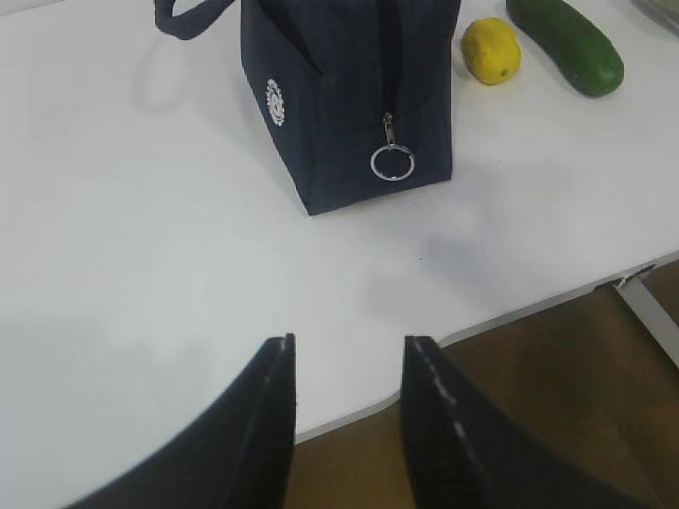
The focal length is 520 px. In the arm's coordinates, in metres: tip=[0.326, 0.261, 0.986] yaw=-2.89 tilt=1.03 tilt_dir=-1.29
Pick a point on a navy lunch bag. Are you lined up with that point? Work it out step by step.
Navy lunch bag: pixel (345, 91)
Where the gripper would land if lowered vertically: below the image
Gap right in the image ≈ -0.004 m
Gap up in the image ≈ 0.258 m
Image right, in the arm's axes = (cos(yaw), sin(yaw)) = (cos(-2.89), sin(-2.89)) = (-0.969, -0.249)
Image up, in the arm's axes = (-sin(yaw), cos(yaw)) = (0.249, -0.969)
Move = gap right × image right + gap up × image up = -0.004 × (-0.969, -0.249) + 0.258 × (0.249, -0.969) = (0.068, -0.249) m
Goal = tip + move = (0.326, 0.261) + (0.068, -0.249) = (0.394, 0.012) m
Length of the move = √(0.068² + (-0.249)²) = 0.258 m
Lined up (within 0.02 m)? 0.258 ≥ 0.02, so no
